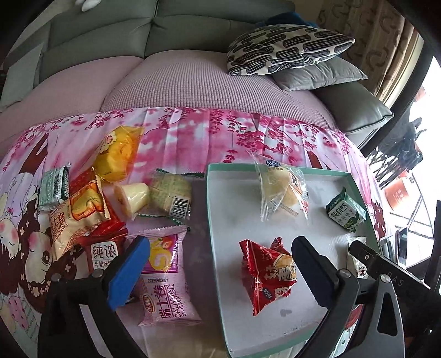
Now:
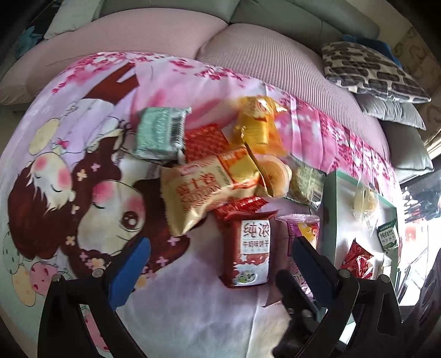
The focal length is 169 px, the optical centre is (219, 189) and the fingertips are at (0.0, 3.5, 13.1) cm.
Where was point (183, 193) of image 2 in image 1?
[52, 230]
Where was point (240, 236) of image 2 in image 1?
[92, 258]
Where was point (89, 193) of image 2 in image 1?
[27, 242]
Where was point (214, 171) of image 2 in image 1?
[64, 210]
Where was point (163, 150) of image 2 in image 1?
[50, 202]
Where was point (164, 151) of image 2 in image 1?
[51, 202]
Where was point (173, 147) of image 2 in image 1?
[55, 198]
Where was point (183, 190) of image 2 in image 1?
[51, 228]
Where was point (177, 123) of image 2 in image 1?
[56, 180]
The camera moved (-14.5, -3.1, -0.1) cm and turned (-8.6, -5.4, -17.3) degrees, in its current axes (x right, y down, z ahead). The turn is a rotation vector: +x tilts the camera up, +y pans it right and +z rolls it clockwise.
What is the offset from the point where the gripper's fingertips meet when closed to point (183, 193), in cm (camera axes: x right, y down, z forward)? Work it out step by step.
Match in image 1: (52, 230)
Lens distortion: too large to triangulate
Estimated depth ~ 12.8 cm
Right of the camera = (x - centre x) * depth / focal length = (183 - 219) * 12.8 / 169 = -2.7 cm
Down from the camera = (y - centre y) * depth / focal length = (193 - 189) * 12.8 / 169 = 0.3 cm
From the fingertips = (right, down, depth) - fingertips = (-2.7, 0.3, 12.8) - (0.0, 3.5, 13.1) = (-2.7, -3.2, -0.3) cm
Would closing now pinch that exact spot? no
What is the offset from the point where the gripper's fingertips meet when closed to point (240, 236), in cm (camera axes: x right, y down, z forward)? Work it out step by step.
Match in image 1: (92, 258)
Lens distortion: too large to triangulate
Estimated depth ~ 14.2 cm
Right of the camera = (x - centre x) * depth / focal length = (240 - 219) * 14.2 / 169 = 1.8 cm
Down from the camera = (y - centre y) * depth / focal length = (236 - 189) * 14.2 / 169 = 3.9 cm
From the fingertips = (right, down, depth) - fingertips = (1.8, 3.9, 14.2) - (0.0, 3.5, 13.1) = (1.8, 0.4, 1.1) cm
Would closing now pinch that exact spot? maybe
